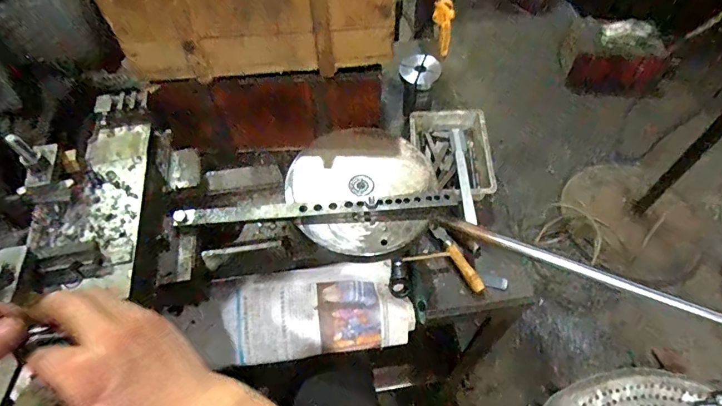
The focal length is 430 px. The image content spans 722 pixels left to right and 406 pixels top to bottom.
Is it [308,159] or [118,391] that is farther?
[308,159]

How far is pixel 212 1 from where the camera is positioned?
0.518m

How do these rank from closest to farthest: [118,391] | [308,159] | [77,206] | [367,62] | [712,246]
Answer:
[118,391]
[77,206]
[308,159]
[367,62]
[712,246]

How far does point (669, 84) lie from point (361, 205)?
1982 millimetres

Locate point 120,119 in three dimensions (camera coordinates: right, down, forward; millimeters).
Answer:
(-328, -113, 590)

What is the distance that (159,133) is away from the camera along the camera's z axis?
1.992 feet

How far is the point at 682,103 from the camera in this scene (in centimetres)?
177.4

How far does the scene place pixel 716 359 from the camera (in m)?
1.234

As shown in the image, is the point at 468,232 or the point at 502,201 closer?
the point at 468,232

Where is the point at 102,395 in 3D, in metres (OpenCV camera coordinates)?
(-0.141, 0.105, 0.237)

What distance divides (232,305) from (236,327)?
0.031m

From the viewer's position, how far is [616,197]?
57.82 inches

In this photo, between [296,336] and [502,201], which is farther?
[502,201]

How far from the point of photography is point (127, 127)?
0.585 metres

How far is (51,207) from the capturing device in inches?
18.16

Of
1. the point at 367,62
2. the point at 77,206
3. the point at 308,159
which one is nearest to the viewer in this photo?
the point at 77,206

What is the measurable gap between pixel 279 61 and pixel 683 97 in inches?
72.56

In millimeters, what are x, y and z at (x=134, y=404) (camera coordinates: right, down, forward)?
(-128, 114, 245)

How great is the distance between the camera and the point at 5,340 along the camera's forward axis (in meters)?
0.272

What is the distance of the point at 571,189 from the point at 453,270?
1144 millimetres

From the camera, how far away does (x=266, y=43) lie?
0.592m

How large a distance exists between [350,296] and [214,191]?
23.1 cm

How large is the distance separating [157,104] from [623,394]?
76.0 cm
